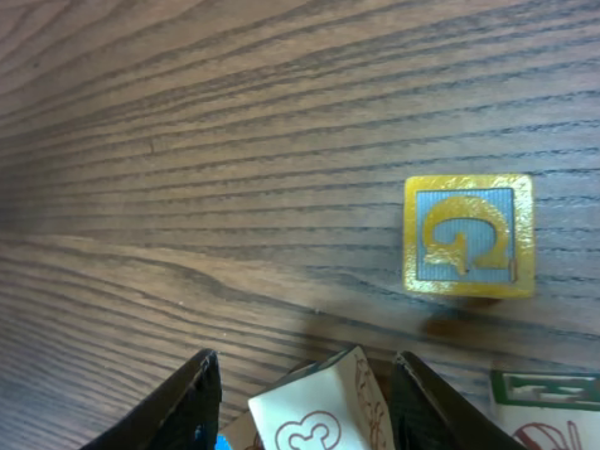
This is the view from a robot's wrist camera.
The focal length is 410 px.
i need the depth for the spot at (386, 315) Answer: 5.2 inches
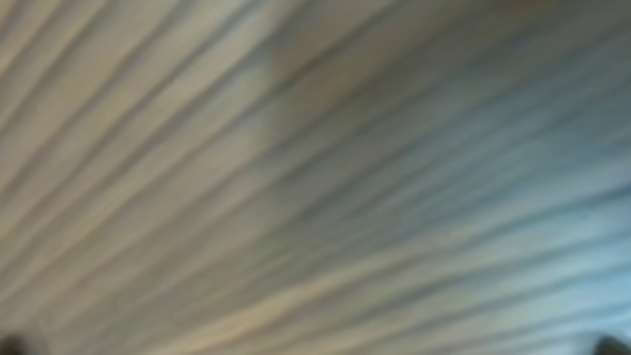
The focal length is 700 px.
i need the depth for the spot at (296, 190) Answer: 6.6 inches
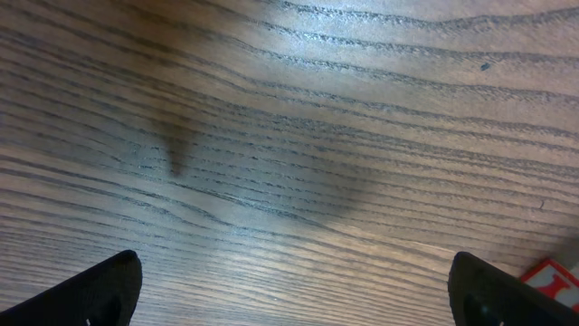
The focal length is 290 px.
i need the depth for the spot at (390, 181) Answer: 5.2 inches
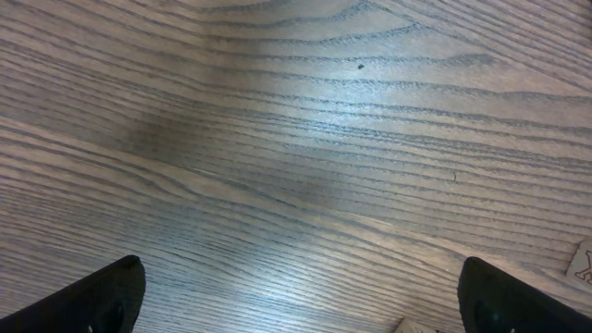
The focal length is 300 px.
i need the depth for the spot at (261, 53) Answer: 6.6 inches
